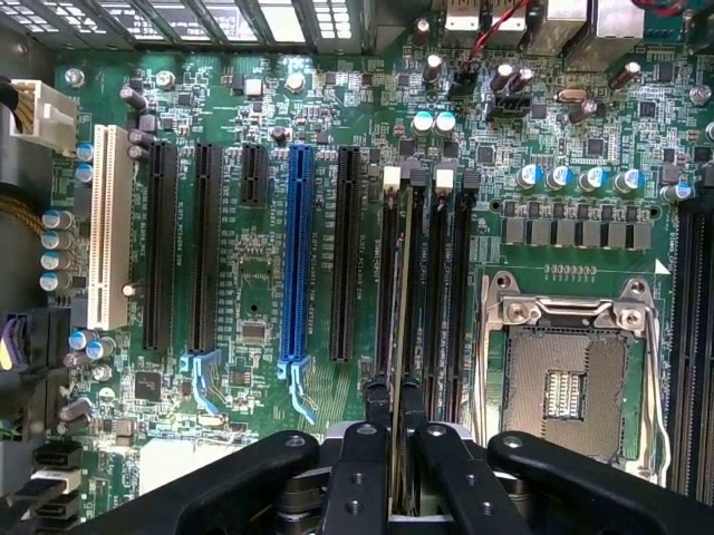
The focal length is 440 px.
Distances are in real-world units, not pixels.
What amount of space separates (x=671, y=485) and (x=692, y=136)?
14.7 centimetres

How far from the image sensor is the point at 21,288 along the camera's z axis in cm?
18.9

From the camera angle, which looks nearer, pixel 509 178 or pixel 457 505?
pixel 457 505

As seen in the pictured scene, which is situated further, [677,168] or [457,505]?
[677,168]

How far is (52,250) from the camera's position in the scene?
19.3 centimetres

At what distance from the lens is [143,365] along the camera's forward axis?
19.7cm

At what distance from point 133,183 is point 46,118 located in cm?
3.9

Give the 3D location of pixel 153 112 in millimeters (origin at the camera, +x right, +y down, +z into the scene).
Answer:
(-90, -72, 194)

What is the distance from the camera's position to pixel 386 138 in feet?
0.62

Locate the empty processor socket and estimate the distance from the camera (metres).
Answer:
(563,385), 0.185 metres

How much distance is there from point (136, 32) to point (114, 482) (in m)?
0.20

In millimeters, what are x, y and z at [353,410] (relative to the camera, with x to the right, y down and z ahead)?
(-1, 60, 192)

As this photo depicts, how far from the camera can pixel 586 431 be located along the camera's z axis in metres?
0.18

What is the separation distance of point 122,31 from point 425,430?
0.20m

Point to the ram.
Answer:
(402, 290)

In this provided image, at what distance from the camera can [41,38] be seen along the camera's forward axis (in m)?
0.19

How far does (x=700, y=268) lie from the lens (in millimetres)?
181

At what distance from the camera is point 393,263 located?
187 mm
